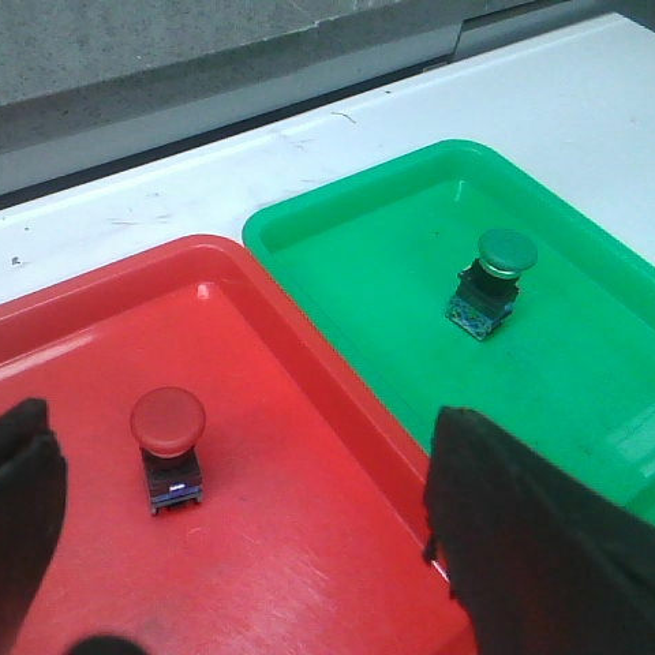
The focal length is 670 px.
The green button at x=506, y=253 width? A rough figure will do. It's about 4cm across.
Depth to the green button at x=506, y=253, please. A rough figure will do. The green button at x=506, y=253 sits about 43cm away.
